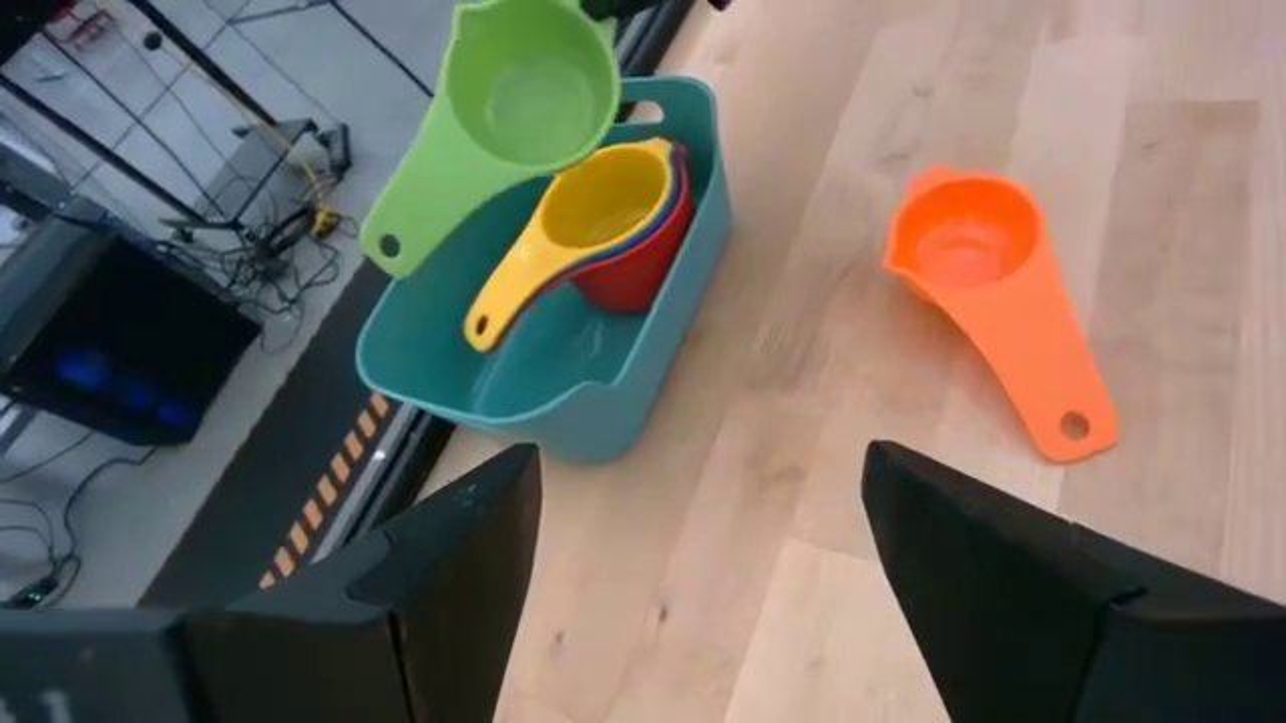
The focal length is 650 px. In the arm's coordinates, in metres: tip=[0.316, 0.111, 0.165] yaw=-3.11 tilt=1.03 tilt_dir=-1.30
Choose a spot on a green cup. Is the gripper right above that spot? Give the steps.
Green cup: pixel (519, 113)
Going straight down, the gripper lands at: (855, 677)
Gap right in the image ≈ -0.086 m
Gap up in the image ≈ 0.211 m
Image right, in the arm's axes = (cos(yaw), sin(yaw)) = (cos(-3.11), sin(-3.11)) = (-1.000, -0.032)
Image up, in the arm's axes = (-sin(yaw), cos(yaw)) = (0.032, -1.000)
Move = gap right × image right + gap up × image up = -0.086 × (-1.000, -0.032) + 0.211 × (0.032, -1.000) = (0.093, -0.208) m
Goal = tip + move = (0.316, 0.111) + (0.093, -0.208) = (0.409, -0.097) m
Length of the move = √(0.093² + (-0.208)²) = 0.228 m
Lined up (within 0.02 m)? 0.228 ≥ 0.02, so no
